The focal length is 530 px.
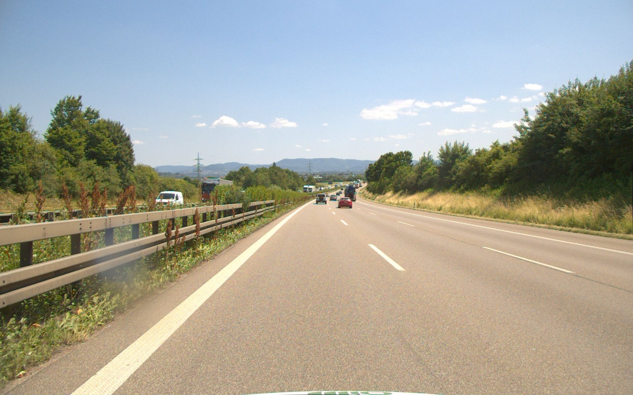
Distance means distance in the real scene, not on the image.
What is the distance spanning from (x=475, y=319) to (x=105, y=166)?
69.5 m

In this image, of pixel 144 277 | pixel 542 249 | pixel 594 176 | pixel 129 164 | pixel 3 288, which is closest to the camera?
pixel 3 288

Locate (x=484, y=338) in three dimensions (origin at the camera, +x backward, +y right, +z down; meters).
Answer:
(-5.92, 1.80, 1.53)

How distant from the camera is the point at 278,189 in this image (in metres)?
49.0

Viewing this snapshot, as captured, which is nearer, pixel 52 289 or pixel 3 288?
pixel 3 288

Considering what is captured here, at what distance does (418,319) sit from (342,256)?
23.1ft

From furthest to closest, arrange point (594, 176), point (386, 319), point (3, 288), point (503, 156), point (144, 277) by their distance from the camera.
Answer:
point (503, 156) > point (594, 176) > point (144, 277) > point (386, 319) > point (3, 288)

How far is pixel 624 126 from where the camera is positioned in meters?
34.1

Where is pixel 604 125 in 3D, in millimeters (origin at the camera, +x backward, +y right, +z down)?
(-36074, 19196, -4425)

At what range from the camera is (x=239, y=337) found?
578cm

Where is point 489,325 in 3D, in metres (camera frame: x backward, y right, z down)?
(-6.53, 2.05, 1.54)

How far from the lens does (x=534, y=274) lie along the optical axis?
11053 millimetres

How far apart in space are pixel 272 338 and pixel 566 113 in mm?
45340

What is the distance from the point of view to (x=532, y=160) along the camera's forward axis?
49.4 m

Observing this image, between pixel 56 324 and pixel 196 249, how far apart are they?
324 inches

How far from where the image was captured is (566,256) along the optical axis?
48.5ft

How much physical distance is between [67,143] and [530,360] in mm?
64226

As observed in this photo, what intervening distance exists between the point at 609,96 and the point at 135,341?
120 feet

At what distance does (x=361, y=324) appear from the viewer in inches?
258

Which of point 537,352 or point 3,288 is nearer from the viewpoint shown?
point 3,288

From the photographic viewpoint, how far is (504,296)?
8.40 meters

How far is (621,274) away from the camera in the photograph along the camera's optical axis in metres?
11.3

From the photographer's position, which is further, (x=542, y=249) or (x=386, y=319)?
(x=542, y=249)
